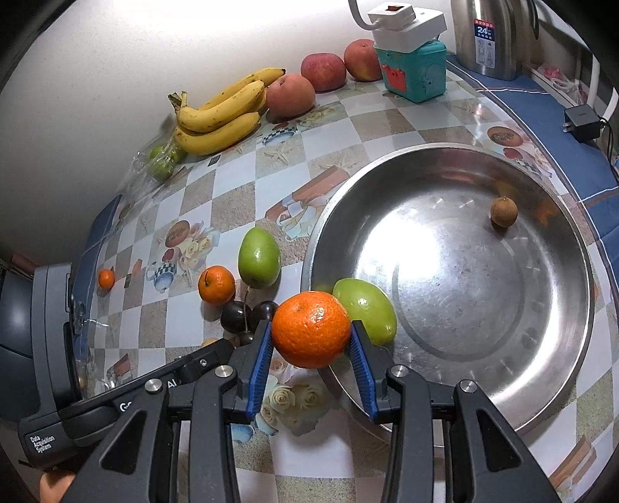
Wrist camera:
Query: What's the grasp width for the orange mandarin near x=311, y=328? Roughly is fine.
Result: 4 centimetres
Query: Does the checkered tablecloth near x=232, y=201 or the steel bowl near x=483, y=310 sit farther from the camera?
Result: the checkered tablecloth
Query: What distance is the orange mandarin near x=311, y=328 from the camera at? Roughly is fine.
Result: 10 centimetres
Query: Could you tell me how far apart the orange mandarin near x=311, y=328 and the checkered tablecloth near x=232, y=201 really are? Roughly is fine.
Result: 22 centimetres
